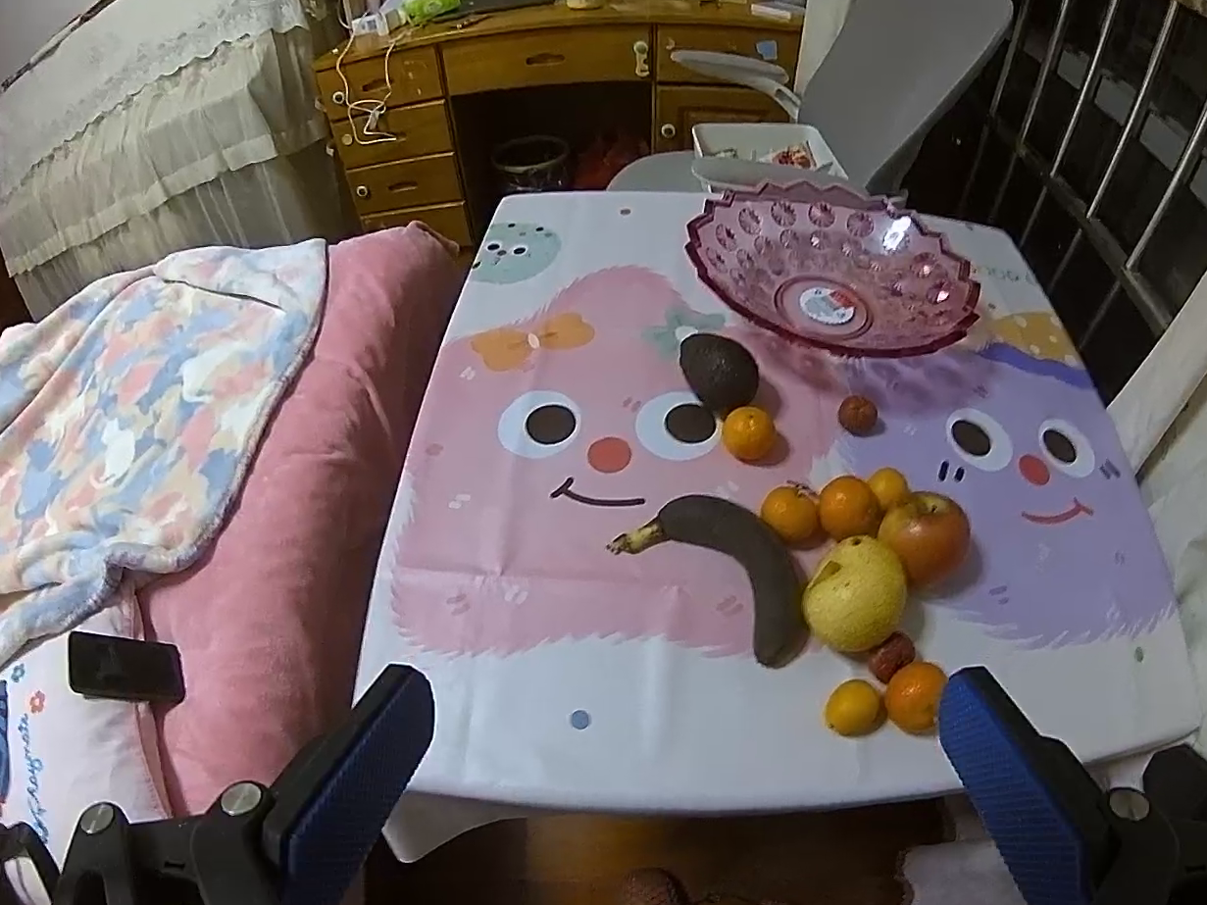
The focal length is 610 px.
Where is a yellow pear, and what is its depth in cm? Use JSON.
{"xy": [855, 594], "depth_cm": 34.1}
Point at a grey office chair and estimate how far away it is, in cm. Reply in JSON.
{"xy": [889, 73], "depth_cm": 71.8}
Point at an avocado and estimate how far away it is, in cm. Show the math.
Pixel: (718, 369)
Edges: (689, 387), (749, 352)
Size in the image = √((749 - 689)² + (387 - 352)²) = 69 px
True size ≈ 5.4 cm
Depth = focal length × true size / size in the image = 610 × 5.4 / 69 = 47.7 cm
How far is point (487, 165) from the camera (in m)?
1.47
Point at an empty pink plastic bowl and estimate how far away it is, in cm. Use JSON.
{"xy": [835, 280], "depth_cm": 58.2}
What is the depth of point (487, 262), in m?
0.59
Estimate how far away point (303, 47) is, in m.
0.98
